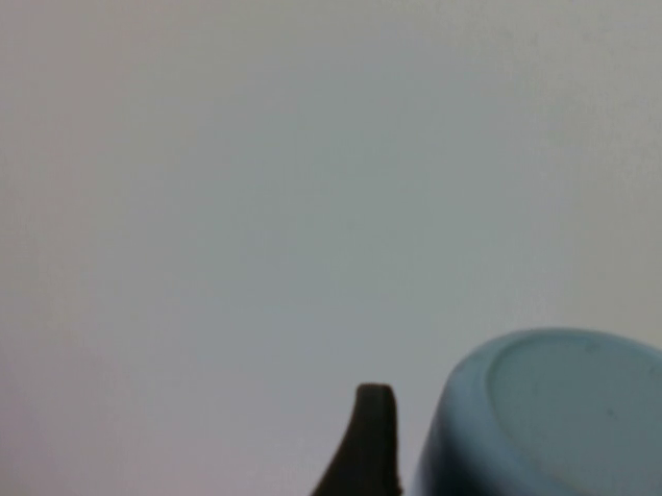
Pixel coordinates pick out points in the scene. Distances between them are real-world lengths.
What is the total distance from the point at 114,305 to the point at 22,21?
224 millimetres

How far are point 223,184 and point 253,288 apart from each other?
80mm

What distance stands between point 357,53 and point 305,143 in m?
0.072

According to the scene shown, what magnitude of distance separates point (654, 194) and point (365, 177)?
0.191 metres

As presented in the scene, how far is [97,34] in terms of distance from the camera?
0.464 m

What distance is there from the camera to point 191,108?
461 mm

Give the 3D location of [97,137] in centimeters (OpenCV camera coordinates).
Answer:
(-17.5, -8.3, 47.3)

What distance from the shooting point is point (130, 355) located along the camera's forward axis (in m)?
0.488

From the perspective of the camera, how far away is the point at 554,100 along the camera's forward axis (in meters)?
0.434

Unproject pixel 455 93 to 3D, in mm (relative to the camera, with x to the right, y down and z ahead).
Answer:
(87, -108, 445)

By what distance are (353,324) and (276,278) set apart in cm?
6.6

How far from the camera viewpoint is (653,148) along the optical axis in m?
0.423

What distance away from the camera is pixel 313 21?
0.448m

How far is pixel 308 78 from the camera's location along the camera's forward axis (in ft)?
1.475

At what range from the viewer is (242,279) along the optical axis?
1.541ft

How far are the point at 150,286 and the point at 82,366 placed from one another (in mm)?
87

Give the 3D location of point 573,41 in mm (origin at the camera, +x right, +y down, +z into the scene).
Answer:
(163, -140, 432)

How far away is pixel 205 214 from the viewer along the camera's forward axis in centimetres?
46.8
